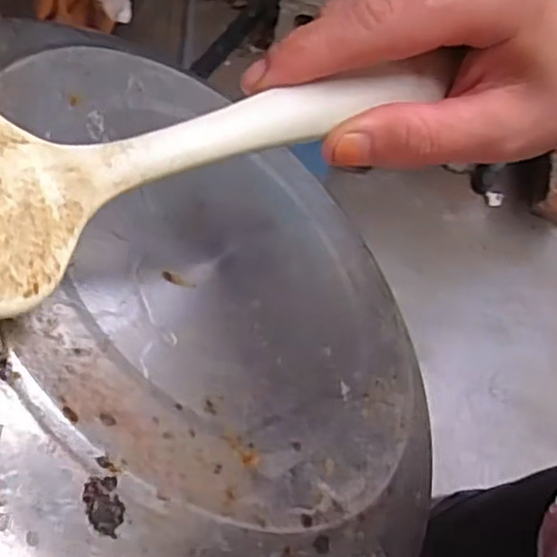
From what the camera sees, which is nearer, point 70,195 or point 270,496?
point 70,195

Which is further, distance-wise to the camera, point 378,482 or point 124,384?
point 378,482

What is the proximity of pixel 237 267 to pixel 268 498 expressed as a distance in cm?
8.9

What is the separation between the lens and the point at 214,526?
20.1 cm

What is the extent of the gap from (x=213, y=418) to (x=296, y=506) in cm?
3.8

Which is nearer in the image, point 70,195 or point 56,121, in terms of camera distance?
point 70,195

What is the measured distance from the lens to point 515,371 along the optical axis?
149.1 centimetres

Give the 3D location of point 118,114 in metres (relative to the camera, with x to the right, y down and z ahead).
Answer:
(-0.062, -0.063, 0.269)

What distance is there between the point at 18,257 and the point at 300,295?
14.4 centimetres

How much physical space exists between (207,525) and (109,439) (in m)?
0.037

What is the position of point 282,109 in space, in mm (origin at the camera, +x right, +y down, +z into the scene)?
(1, -51, 214)

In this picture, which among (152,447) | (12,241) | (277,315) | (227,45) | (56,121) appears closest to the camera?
(12,241)

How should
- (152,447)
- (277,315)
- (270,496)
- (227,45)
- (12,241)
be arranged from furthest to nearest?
(227,45) → (277,315) → (270,496) → (152,447) → (12,241)

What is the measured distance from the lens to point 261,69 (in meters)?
0.215

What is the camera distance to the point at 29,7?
1318 mm

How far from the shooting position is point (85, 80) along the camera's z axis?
26.8cm

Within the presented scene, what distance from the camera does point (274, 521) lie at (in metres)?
0.216

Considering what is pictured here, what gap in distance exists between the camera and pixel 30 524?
0.174 m

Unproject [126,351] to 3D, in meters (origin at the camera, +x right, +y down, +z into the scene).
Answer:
(-0.046, 0.022, 0.213)

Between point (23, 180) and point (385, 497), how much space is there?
6.56 inches

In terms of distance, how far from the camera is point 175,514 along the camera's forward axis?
0.639ft

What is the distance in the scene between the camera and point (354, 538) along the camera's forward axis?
0.241 m

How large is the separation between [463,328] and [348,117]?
1333 mm
